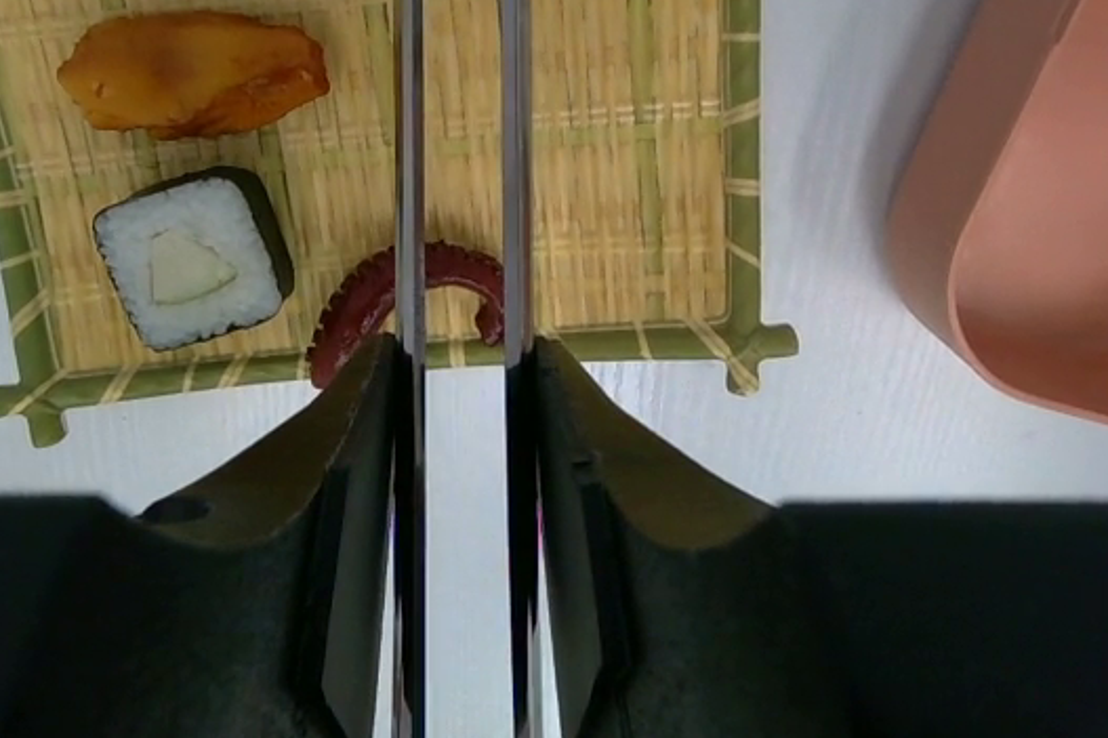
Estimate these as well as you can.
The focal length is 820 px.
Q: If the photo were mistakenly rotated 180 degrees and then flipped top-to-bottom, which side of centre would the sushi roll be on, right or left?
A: Right.
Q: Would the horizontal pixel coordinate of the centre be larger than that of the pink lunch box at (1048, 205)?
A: No.
